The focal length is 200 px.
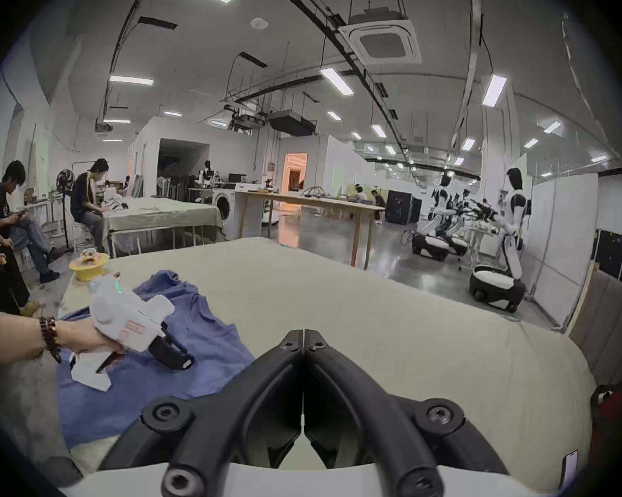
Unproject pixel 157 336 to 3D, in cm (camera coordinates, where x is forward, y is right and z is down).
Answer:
(24.9, -25.9, 15.0)

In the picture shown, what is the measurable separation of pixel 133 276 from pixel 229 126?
8.34 m

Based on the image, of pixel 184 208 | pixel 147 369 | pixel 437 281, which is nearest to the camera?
pixel 147 369

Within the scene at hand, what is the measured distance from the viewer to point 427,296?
2.473 ft

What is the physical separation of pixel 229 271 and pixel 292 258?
35.2cm

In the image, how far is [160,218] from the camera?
1399 mm

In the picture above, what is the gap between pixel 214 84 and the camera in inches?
201.17

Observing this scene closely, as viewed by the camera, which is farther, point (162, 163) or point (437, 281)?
point (162, 163)

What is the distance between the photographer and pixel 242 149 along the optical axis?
7.00 meters

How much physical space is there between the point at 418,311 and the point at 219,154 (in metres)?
7.78

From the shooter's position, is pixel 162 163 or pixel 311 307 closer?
pixel 311 307

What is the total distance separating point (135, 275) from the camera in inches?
22.17

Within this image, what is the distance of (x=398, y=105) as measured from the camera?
5969 mm

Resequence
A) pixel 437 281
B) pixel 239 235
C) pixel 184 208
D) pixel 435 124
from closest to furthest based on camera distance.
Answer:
pixel 184 208 → pixel 437 281 → pixel 239 235 → pixel 435 124

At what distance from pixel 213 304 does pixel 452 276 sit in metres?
3.05

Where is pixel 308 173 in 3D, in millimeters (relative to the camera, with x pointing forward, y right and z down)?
(7211, -82, -2825)

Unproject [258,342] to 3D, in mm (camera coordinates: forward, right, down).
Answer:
(408, -118, 213)

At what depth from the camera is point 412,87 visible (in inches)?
182.75

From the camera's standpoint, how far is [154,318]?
0.26m

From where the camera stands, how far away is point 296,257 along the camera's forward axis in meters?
1.05

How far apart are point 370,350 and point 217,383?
34.0cm

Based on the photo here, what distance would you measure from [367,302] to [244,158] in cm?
803.3

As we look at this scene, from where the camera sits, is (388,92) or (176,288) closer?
(176,288)
